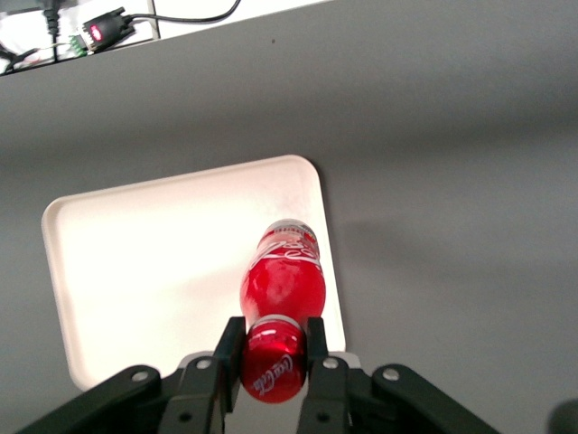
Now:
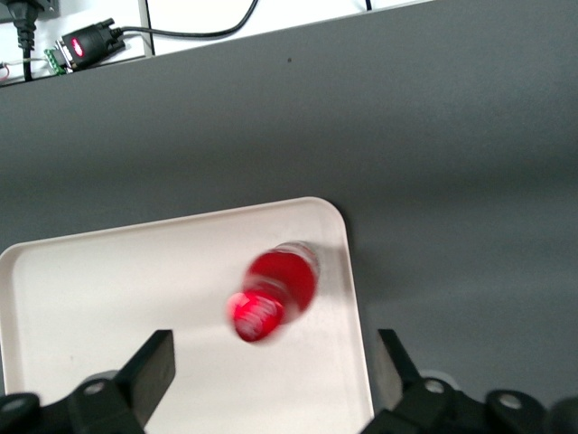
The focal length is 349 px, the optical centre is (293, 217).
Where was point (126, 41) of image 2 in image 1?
[136, 26]
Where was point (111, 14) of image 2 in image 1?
[122, 3]
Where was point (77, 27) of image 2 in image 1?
[95, 15]
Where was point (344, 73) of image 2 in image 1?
[318, 51]
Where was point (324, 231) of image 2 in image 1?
[303, 183]
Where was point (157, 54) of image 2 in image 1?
[162, 38]
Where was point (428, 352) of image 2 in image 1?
[385, 277]
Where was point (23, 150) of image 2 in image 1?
[56, 121]
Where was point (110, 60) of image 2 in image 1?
[123, 43]
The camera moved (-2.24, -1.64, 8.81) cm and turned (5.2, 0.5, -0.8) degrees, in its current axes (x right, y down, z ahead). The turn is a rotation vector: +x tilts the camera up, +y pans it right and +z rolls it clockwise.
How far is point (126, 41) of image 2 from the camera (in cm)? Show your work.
Same point in image 1: (136, 26)
Lens distortion: small
Corrected for the turn = (136, 26) rotated by (-5.2, -0.5, 0.8) degrees = (142, 63)
Shift in y = 63 - 41 = 22 px
Pixels from centre = 63 - 217 = -154 px
Depth = (focal length × move down - pixels from centre × move ahead) / shift = (349 × (-1.64) - (-154) × 8.81) / 22 = (-572.36 - (-1356.74)) / 22 = 784.38 / 22 = 35.7 cm
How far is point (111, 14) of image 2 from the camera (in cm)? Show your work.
Same point in image 1: (122, 3)
Lens distortion: small
Corrected for the turn = (122, 3) rotated by (-5.2, -0.5, 0.8) degrees = (129, 41)
Shift in y = 41 - 14 = 27 px
Pixels from centre = 41 - 217 = -176 px
Depth = (focal length × move down - pixels from centre × move ahead) / shift = (349 × (-1.64) - (-176) × 8.81) / 27 = (-572.36 - (-1550.56)) / 27 = 978.2 / 27 = 36.2 cm
